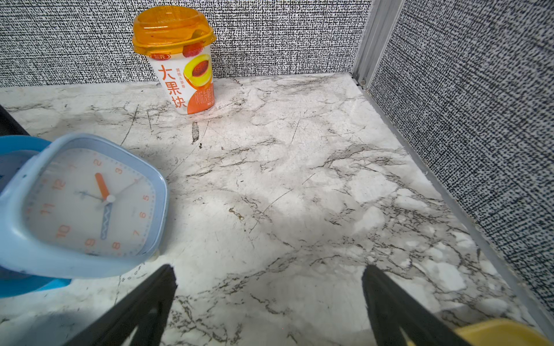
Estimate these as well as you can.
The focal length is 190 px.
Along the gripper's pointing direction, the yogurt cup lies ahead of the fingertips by 21 cm.
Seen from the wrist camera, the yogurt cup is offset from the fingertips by 12 cm to the left.
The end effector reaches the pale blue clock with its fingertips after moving 12 cm to the left, 1 cm up and 4 cm forward.
